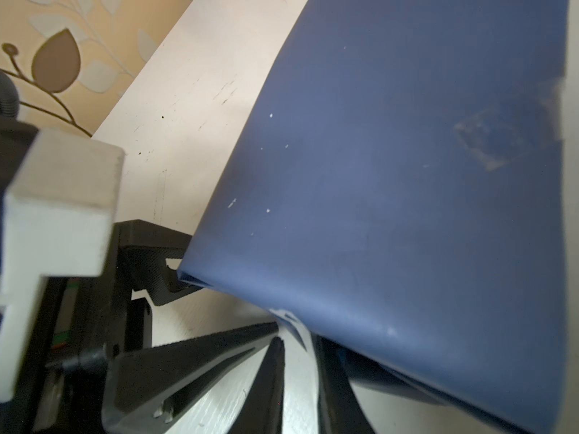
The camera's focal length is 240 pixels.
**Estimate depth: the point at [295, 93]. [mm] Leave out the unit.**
125

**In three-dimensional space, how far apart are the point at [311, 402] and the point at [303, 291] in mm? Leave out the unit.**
93

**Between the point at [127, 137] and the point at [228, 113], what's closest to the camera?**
point at [228, 113]

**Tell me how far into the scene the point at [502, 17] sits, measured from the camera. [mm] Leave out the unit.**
94

